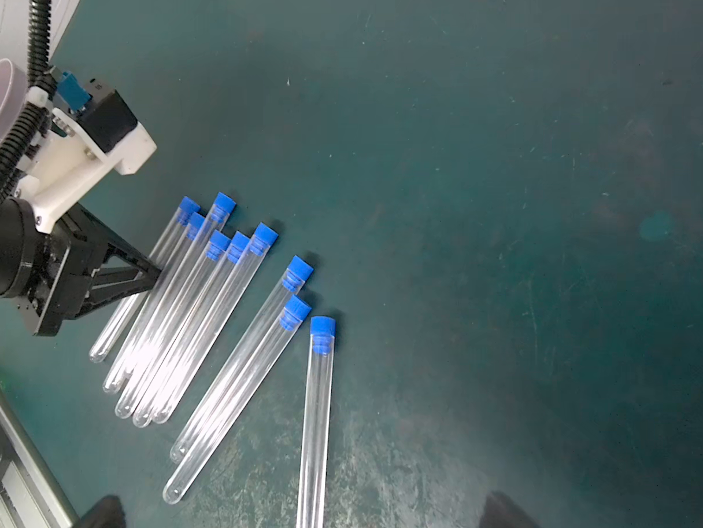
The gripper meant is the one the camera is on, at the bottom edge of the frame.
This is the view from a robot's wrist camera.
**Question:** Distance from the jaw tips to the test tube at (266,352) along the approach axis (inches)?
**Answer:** 6.3 inches.

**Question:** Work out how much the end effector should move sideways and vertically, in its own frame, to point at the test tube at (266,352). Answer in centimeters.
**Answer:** Left: 2.1 centimeters and down: 6.3 centimeters.

